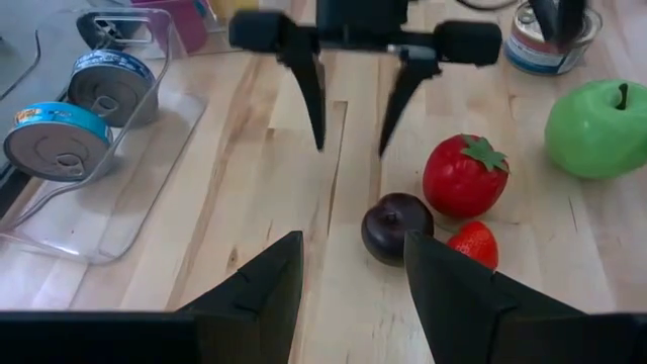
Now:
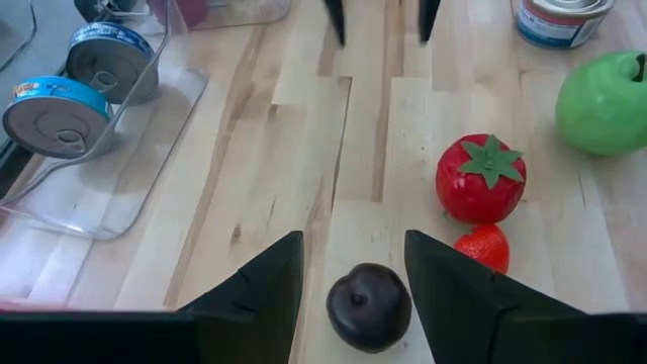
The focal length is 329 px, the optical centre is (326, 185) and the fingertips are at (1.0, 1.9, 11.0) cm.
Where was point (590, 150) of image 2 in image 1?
[579, 173]
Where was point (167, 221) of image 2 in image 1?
[163, 245]
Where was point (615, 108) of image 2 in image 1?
[601, 133]
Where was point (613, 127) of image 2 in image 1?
[600, 151]
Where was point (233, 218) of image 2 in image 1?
[230, 241]
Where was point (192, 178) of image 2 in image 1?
[190, 201]
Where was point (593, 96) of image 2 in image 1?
[580, 121]
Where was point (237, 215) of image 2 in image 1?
[234, 238]
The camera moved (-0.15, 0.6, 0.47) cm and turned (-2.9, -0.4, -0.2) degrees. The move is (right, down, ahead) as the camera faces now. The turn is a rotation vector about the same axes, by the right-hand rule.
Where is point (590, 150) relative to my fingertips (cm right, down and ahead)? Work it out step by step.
Match in image 1: (579, 173)
Lens distortion: small
With the camera's turn undone = (579, 173) rotated by (2.9, 0.4, 0.2) degrees = (584, 157)
Disparity in y = 157 - 150 = 7 px, too small to triangulate
Estimated depth ≈ 27.1 cm
Right of the camera ≈ 22.1 cm
Down from the camera ≈ -2.9 cm
From the fingertips = (right, down, depth) - fingertips = (22.1, -2.9, 27.1) - (1.0, 1.9, 11.0) = (21.1, -4.8, 16.1) cm
If I closed now, would that point be between the fingertips? no
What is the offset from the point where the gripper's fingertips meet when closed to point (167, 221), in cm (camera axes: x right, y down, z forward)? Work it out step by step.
Match in image 1: (163, 245)
Lens distortion: small
With the camera's turn undone = (163, 245) rotated by (2.9, 0.4, 0.2) degrees = (167, 227)
Disparity in y = 227 - 221 = 6 px, too small to triangulate
Estimated depth ≈ 31.2 cm
Right of the camera = (x - centre x) × depth / focal length = (167 - 326) × 31.2 / 329 = -15.1 cm
Down from the camera = (y - centre y) × depth / focal length = (221 - 185) × 31.2 / 329 = 3.4 cm
From the fingertips = (right, down, depth) - fingertips = (-15.1, 3.4, 31.2) - (1.0, 1.9, 11.0) = (-16.1, 1.5, 20.2) cm
If I closed now, would that point be between the fingertips? no
